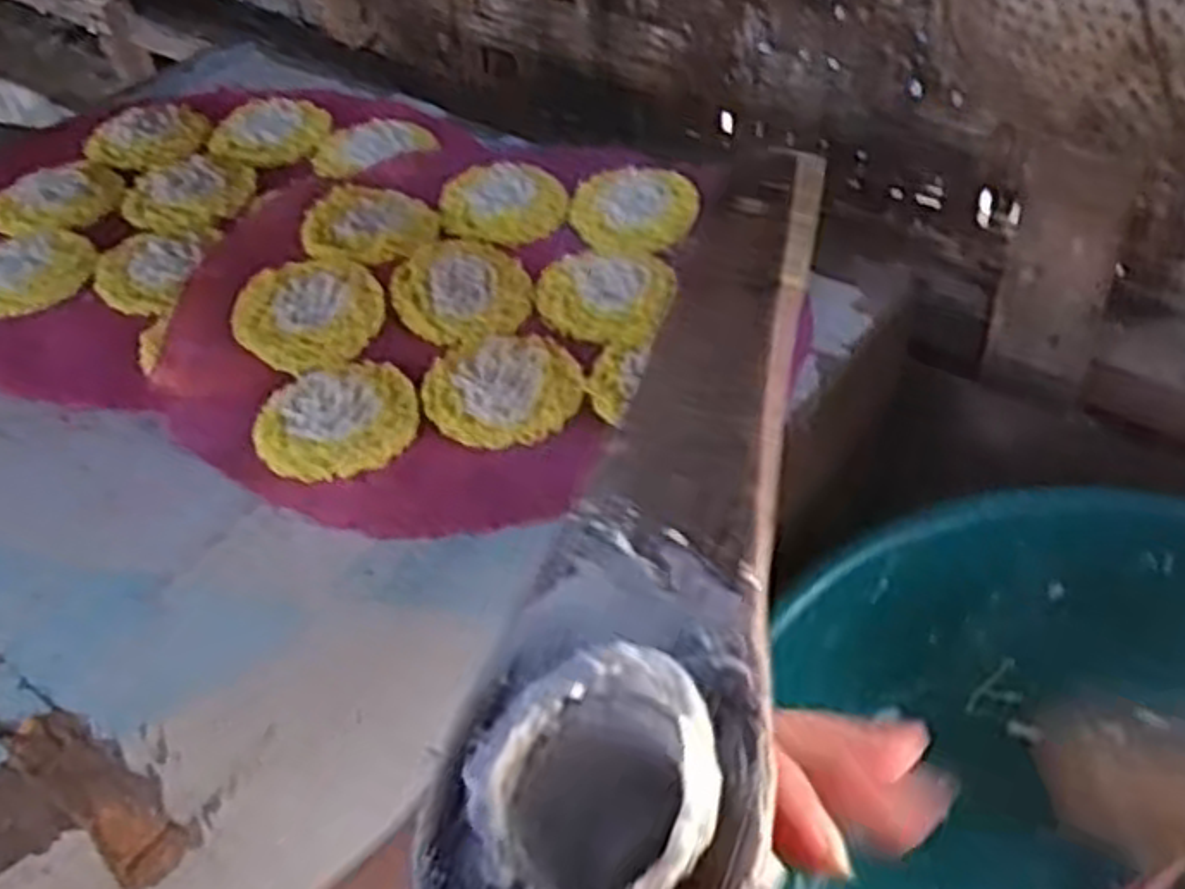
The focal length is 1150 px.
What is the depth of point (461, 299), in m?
0.642
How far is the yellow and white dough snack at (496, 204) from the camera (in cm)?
71.3
